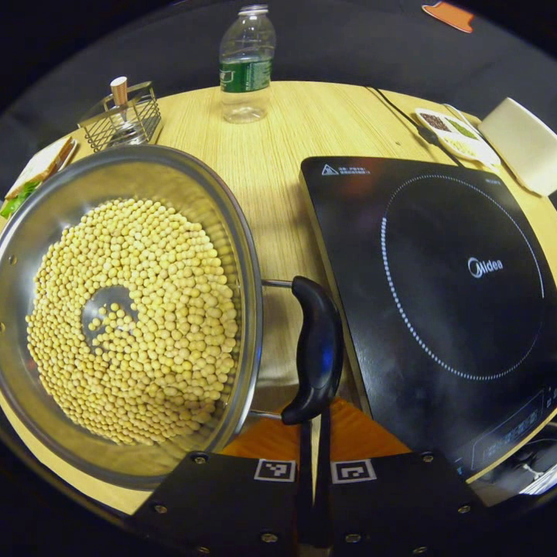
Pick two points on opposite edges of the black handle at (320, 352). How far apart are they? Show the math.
Real span ~ 2.2 cm
Endpoints: (297, 350), (344, 354)
Apparent span = sqrt((344 - 297)**2 + (354 - 350)**2) = 47 px
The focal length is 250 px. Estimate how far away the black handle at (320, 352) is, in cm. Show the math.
Distance from the camera = focal length * real span / apparent span = 250 * 2.2 / 47 = 11.7 cm
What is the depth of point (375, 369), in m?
0.127
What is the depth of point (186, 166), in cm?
13.8
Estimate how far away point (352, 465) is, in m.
0.062
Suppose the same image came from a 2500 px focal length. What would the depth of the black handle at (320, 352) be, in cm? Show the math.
Distance from the camera = focal length * real span / apparent span = 2500 * 2.2 / 47 = 117.0 cm
